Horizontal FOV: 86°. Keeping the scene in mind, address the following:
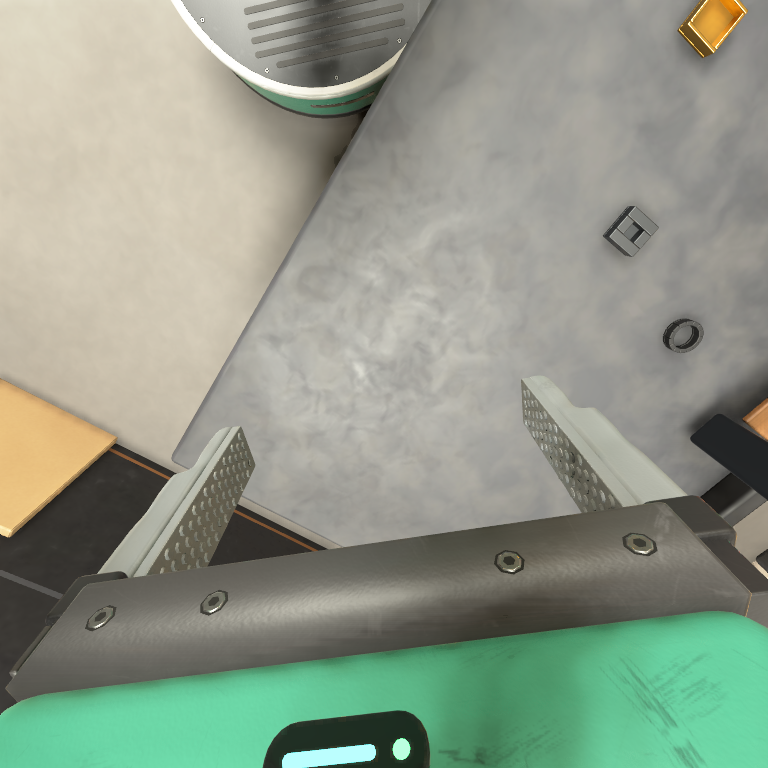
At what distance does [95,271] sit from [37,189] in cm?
23.8

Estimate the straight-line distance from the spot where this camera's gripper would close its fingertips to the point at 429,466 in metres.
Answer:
0.373

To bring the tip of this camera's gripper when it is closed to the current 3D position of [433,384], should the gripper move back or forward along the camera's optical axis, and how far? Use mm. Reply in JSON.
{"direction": "forward", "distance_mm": 311}

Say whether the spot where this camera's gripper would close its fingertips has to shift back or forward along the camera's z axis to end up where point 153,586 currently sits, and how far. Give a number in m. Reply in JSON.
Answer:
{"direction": "back", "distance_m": 0.088}

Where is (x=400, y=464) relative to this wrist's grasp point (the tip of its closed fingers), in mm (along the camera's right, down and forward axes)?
(22, 87, 356)

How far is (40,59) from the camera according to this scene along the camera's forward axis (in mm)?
997

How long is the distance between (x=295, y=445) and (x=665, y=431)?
0.457m

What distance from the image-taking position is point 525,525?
7.3 centimetres

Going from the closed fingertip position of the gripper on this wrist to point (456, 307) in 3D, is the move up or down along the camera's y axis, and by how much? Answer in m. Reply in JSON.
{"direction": "up", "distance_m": 0.098}

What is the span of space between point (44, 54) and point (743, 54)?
1.403 m

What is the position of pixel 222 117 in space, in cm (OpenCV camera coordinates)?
(-41.4, -68.3, 104.6)

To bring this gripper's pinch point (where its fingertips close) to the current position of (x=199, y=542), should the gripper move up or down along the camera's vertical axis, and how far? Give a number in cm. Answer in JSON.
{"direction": "down", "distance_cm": 3.1}

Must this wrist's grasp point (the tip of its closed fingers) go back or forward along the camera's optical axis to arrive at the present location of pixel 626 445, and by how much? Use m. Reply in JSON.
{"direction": "back", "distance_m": 0.056}

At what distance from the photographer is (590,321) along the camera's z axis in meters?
0.445

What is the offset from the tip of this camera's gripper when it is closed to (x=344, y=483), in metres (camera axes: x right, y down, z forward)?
(-0.051, 0.114, 0.367)

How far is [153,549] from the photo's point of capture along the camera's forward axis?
10.5 cm

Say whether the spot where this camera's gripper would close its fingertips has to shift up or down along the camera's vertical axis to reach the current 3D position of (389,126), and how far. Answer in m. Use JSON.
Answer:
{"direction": "up", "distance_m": 0.250}

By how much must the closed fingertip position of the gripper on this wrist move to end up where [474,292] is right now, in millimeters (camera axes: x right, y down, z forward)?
(97, -113, 268)

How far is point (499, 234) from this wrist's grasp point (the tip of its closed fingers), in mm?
318

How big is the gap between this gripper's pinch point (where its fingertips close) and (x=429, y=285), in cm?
29.5
